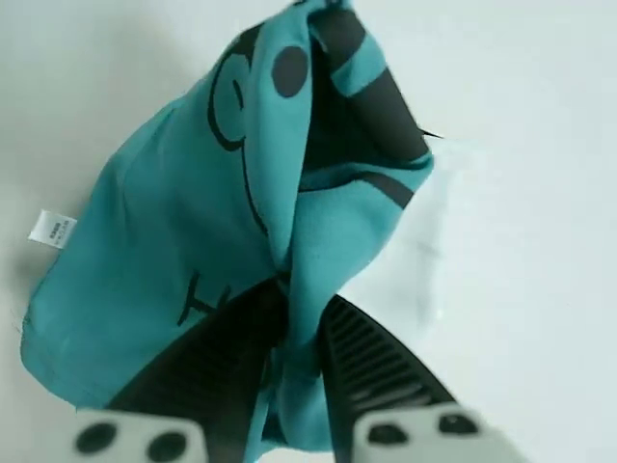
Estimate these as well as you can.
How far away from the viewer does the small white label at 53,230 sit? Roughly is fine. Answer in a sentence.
The distance from the camera to the small white label at 53,230 is 9 inches.

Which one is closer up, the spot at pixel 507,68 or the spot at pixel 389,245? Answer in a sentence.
The spot at pixel 507,68 and the spot at pixel 389,245 differ in depth, and the closer of them is the spot at pixel 389,245.

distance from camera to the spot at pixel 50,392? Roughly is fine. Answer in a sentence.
The camera is separated from the spot at pixel 50,392 by 8 inches.

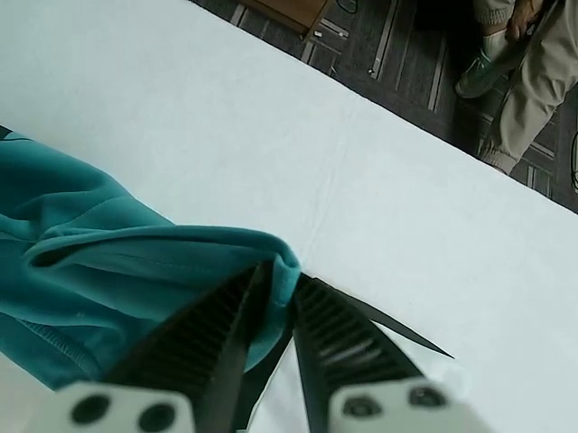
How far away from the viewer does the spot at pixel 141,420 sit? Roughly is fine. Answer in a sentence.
The distance from the camera to the spot at pixel 141,420 is 3 inches.

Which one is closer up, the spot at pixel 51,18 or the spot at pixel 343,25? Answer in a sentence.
The spot at pixel 51,18 and the spot at pixel 343,25 differ in depth, and the closer of them is the spot at pixel 51,18.

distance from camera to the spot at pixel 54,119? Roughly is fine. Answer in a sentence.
The camera is separated from the spot at pixel 54,119 by 11 inches.

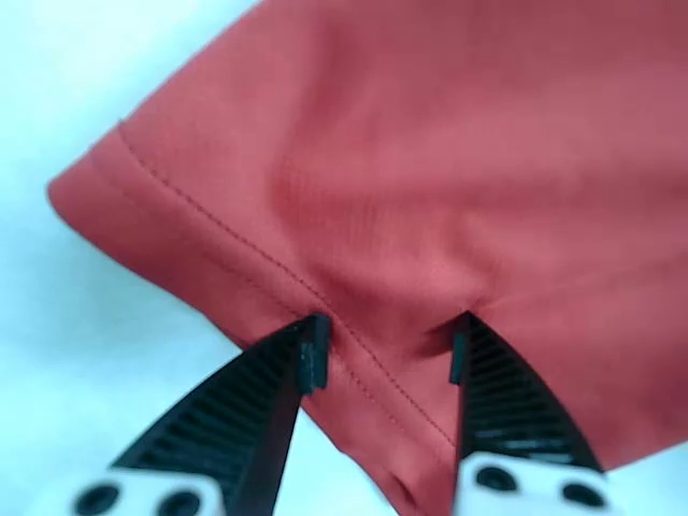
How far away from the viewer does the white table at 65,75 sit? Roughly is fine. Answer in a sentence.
The distance from the camera to the white table at 65,75 is 4 inches.

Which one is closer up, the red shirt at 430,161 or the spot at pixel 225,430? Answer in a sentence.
The red shirt at 430,161 and the spot at pixel 225,430 differ in depth, and the closer of them is the spot at pixel 225,430.

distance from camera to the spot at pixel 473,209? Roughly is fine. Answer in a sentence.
The camera is separated from the spot at pixel 473,209 by 5 inches.

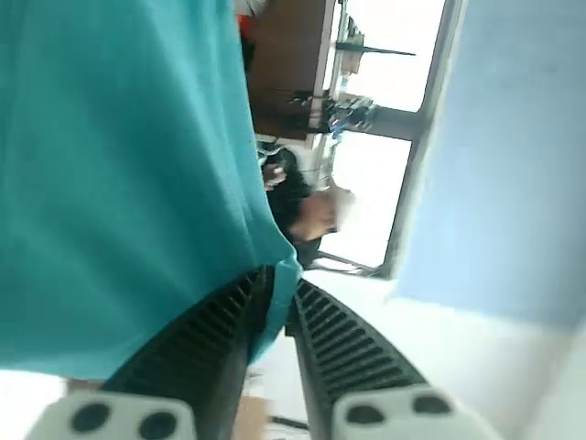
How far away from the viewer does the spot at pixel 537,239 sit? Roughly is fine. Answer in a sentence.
The distance from the camera to the spot at pixel 537,239 is 78 inches.

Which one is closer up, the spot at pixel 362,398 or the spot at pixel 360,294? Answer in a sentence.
The spot at pixel 362,398 and the spot at pixel 360,294 differ in depth, and the closer of them is the spot at pixel 362,398.

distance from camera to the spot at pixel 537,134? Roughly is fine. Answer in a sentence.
The camera is separated from the spot at pixel 537,134 by 73 inches.

